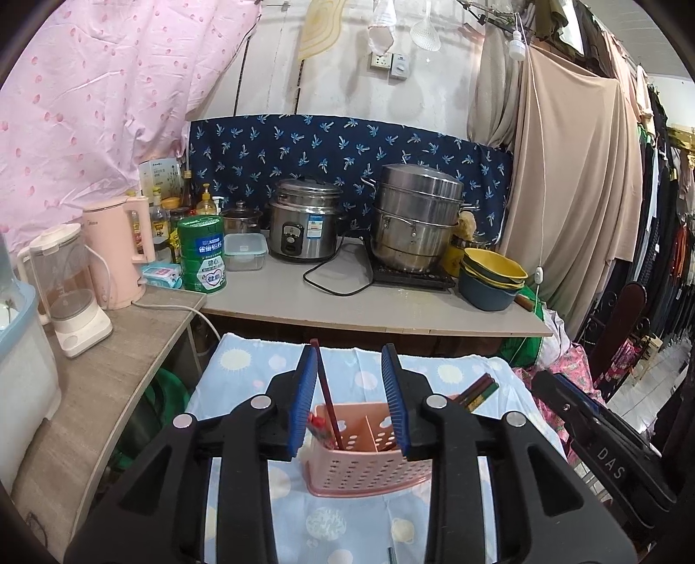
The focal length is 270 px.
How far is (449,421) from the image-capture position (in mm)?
68

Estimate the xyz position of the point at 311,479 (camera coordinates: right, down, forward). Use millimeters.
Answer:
(-47, 251, 268)

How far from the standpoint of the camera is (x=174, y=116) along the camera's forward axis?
0.71 m

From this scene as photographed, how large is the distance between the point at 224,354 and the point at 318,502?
0.33 meters

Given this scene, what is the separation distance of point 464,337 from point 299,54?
1315mm

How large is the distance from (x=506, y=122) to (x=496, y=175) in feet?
0.88

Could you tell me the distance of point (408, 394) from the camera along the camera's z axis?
86 mm

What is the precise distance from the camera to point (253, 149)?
95.4 cm

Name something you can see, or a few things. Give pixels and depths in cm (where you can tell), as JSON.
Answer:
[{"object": "blue spotted cloth", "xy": [260, 364], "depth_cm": 47.0}, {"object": "blender", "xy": [70, 290]}, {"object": "counter", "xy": [369, 308], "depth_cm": 69.5}, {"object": "pink perforated utensil holder", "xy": [369, 460], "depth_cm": 22.2}, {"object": "red chopstick", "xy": [326, 390]}, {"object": "rice cooker", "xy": [303, 228], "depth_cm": 81.5}]

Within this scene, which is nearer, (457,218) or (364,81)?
(457,218)

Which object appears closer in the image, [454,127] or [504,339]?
[504,339]

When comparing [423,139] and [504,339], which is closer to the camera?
[504,339]

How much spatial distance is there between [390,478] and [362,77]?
131.8 centimetres

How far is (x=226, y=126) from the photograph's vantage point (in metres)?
0.89

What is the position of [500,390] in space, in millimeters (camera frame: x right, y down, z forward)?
(340, 244, 491)

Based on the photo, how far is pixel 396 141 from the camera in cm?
95.9

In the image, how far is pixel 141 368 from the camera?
33.8 cm

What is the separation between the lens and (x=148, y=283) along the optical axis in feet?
1.86
